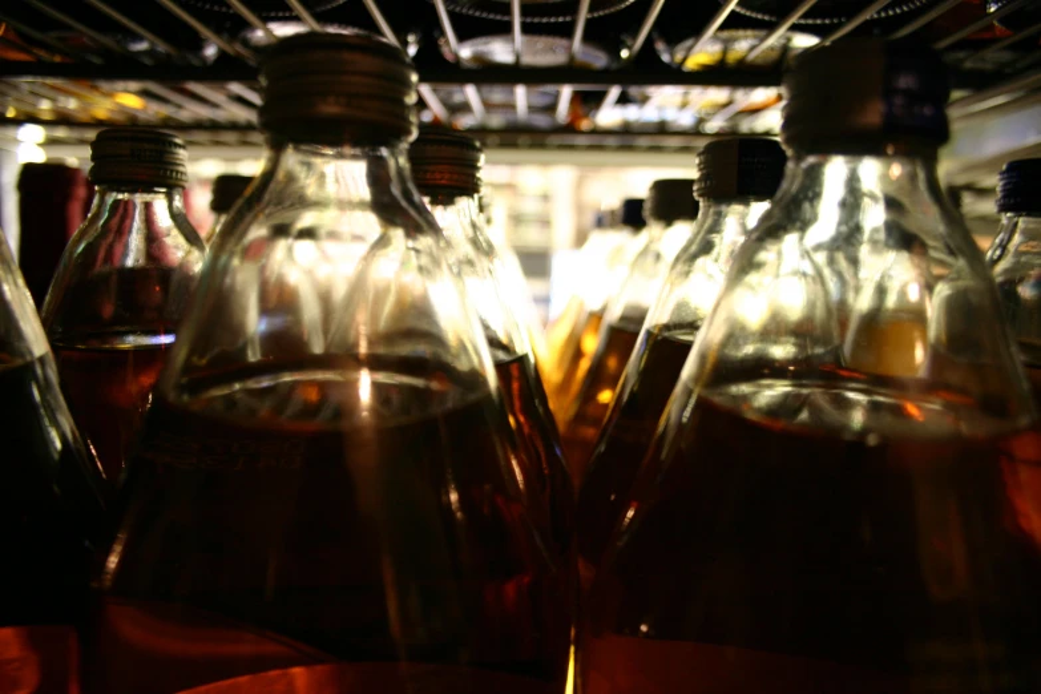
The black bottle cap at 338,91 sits 18 centimetres from the camera.
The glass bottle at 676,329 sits 27 centimetres from the camera.
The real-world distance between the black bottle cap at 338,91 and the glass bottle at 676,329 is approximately 13 centimetres.
